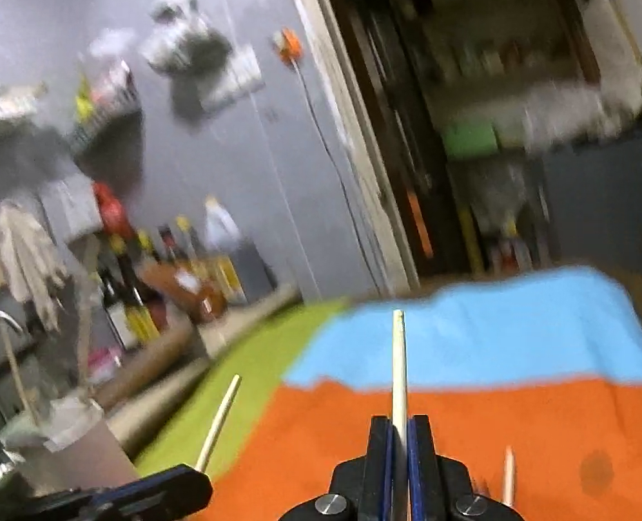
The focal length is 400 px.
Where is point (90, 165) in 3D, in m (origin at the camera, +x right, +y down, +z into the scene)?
(-0.705, -0.308, 1.034)

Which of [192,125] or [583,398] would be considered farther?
[192,125]

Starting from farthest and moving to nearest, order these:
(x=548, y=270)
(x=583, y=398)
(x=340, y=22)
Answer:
(x=340, y=22), (x=548, y=270), (x=583, y=398)

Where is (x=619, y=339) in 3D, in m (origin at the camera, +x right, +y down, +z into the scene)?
(0.243, 0.058, 0.252)

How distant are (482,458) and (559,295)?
0.702 feet

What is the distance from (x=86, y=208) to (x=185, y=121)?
0.36 meters

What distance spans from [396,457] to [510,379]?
21.6 centimetres

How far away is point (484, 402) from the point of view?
266 mm

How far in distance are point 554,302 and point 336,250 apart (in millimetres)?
535

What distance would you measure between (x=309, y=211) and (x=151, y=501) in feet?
2.42

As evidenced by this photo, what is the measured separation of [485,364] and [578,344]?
8.3 cm

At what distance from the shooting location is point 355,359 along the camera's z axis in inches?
15.45

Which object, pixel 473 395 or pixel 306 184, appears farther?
pixel 306 184

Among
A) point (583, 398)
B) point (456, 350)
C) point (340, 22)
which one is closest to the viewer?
point (583, 398)

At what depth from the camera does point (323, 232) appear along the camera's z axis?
0.84 metres

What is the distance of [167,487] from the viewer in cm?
13.2

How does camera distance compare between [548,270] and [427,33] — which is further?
[427,33]

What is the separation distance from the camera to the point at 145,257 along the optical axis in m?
1.02

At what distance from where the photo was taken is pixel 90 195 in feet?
3.14

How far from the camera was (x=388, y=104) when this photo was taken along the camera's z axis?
4.898 ft

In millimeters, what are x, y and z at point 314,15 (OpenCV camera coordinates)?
(-38, -511, 710)

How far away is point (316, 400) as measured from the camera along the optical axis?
1.146 feet

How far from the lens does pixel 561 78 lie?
4.967 ft
